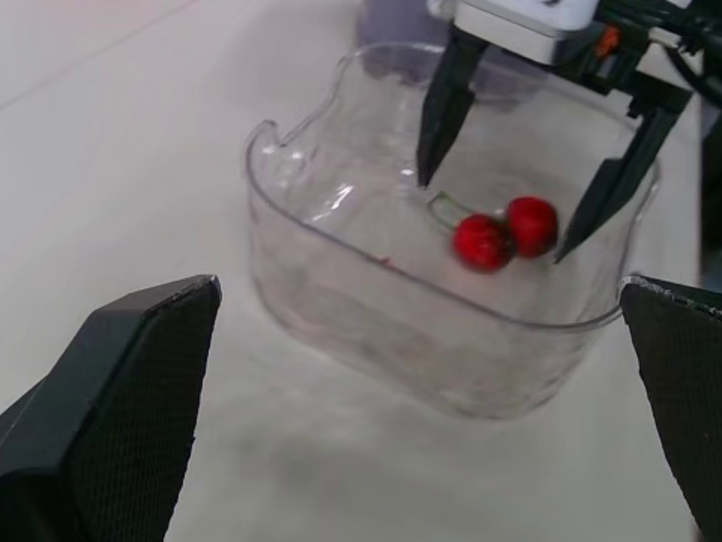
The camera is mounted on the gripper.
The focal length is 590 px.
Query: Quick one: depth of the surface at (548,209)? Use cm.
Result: 29.9 centimeters
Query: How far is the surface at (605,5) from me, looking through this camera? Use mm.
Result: 168 millimeters
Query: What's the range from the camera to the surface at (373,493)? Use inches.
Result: 8.3 inches
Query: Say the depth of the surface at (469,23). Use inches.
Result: 7.1 inches
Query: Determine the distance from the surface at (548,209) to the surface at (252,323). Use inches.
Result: 6.2 inches
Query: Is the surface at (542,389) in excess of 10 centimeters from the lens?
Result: Yep
